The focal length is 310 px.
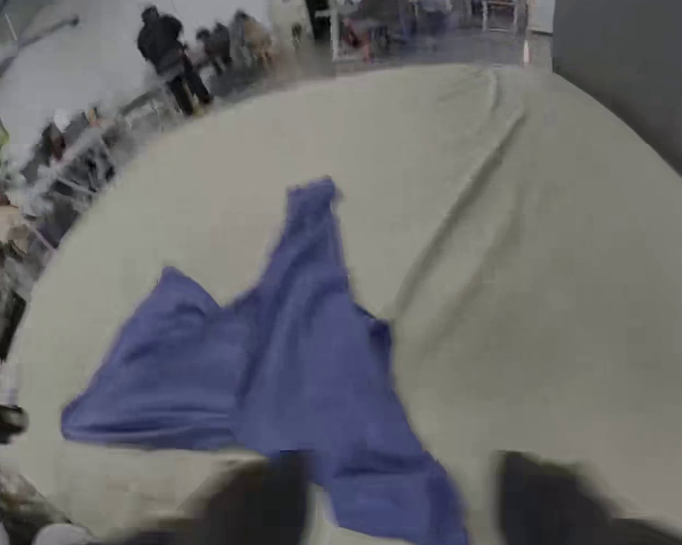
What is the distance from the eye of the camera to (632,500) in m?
0.13

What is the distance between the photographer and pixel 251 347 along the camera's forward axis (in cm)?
36.9

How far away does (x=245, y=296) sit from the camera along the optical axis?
0.43m

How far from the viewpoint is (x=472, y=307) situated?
314 mm

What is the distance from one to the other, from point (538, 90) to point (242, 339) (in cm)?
101.5

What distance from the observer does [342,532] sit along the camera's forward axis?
0.21 meters

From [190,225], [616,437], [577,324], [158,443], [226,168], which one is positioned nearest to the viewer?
[616,437]

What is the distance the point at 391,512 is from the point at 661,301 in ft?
1.28

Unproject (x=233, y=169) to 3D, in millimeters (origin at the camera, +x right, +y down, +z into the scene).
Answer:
(-290, -273, 778)

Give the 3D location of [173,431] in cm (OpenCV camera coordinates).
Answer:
(-21.9, 18.4, 32.1)

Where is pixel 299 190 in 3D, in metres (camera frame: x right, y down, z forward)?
(-0.081, -0.155, 0.575)

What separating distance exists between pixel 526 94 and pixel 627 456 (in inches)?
36.28

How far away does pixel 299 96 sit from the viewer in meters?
1.14

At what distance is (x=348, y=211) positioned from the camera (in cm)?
49.2

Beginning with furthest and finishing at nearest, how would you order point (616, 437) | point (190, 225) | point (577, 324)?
point (190, 225) → point (577, 324) → point (616, 437)

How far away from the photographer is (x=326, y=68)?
13.284ft

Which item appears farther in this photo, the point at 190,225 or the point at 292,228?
the point at 190,225

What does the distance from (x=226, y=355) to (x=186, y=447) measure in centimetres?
12.8

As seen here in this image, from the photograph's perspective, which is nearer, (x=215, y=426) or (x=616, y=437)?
(x=616, y=437)

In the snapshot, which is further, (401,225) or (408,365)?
(401,225)

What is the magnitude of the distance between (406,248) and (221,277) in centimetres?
29.3

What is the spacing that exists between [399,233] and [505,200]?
0.17 m

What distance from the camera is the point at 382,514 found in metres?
0.21
